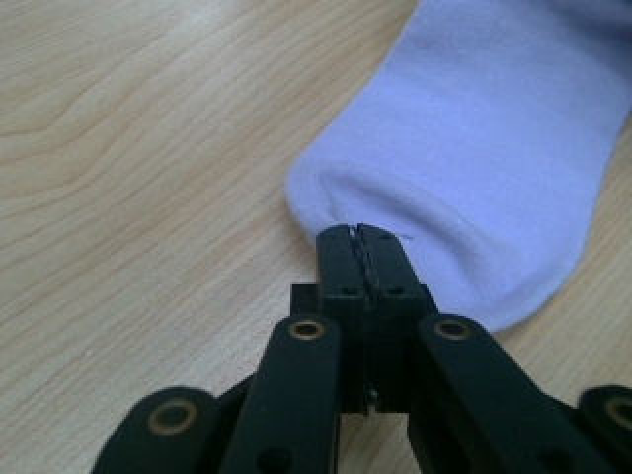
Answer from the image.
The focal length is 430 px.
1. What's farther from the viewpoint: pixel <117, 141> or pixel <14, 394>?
Pixel <117, 141>.
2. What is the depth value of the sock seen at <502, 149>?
4.9 in.
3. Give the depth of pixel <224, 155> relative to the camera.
5.2 in.
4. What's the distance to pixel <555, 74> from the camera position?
5.9 in.
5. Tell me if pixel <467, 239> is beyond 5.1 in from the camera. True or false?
False.
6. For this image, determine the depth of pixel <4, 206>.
4.7 in.
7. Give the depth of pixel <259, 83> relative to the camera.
5.8 in.
